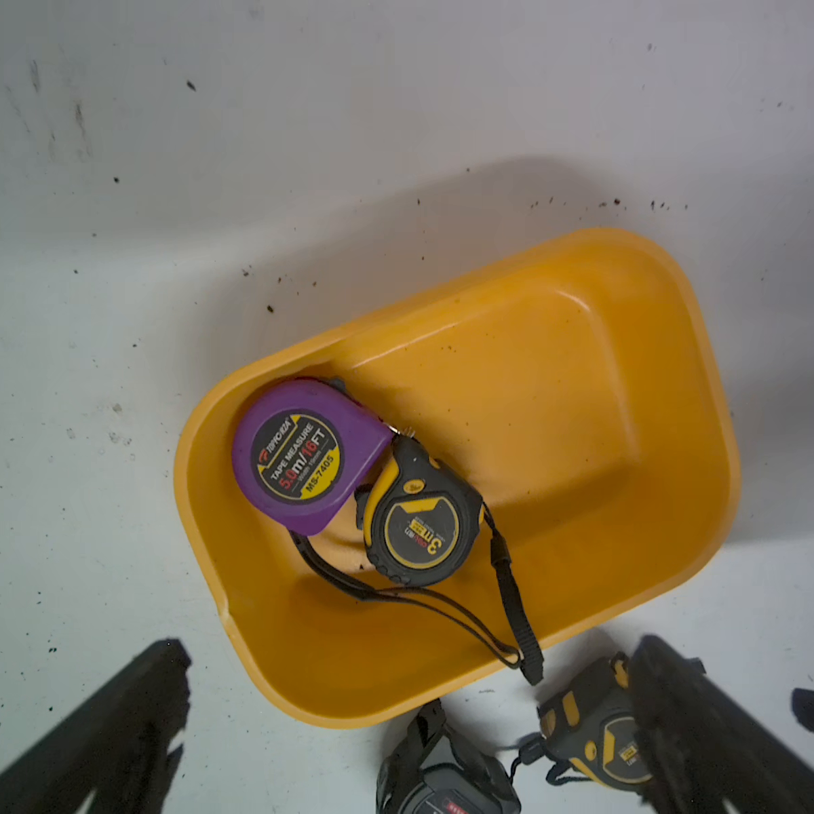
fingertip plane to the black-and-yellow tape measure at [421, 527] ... 0.118 meters
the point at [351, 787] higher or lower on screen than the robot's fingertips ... Lower
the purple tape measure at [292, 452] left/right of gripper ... Left
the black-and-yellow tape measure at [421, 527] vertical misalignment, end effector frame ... Down by 0.070 meters
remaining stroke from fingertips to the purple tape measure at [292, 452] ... 0.126 meters
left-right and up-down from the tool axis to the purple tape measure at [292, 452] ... Left by 0.056 meters, down by 0.033 meters
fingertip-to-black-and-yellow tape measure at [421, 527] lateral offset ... Right by 0.007 meters
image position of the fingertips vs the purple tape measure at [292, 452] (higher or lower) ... Lower
